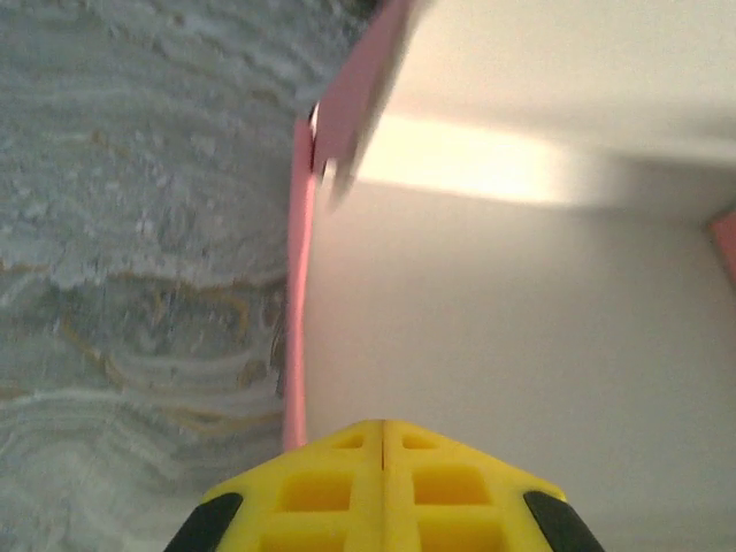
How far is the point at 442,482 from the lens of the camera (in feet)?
0.233

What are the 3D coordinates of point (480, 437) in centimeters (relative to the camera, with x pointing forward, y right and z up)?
(12.2, 2.9, -4.3)

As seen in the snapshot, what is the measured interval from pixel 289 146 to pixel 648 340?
0.143m

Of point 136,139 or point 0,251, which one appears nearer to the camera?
point 0,251

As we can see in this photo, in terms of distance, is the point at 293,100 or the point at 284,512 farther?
the point at 293,100

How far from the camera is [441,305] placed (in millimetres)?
134

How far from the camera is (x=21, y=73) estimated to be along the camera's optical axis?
15.7 cm

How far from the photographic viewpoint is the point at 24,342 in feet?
0.404

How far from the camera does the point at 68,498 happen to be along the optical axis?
0.112 meters

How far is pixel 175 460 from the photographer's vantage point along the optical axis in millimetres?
121

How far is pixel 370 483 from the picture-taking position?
0.215 ft

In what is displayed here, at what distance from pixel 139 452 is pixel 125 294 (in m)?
0.046

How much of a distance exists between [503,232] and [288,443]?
9.4 centimetres

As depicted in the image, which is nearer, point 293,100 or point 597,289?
point 597,289

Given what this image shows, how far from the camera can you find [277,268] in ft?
0.496

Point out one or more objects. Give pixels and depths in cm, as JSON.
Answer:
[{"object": "raised pink wall", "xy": [298, 299], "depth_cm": 13.8}]

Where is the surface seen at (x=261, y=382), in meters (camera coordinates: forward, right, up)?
(0.135, -0.033, -0.032)
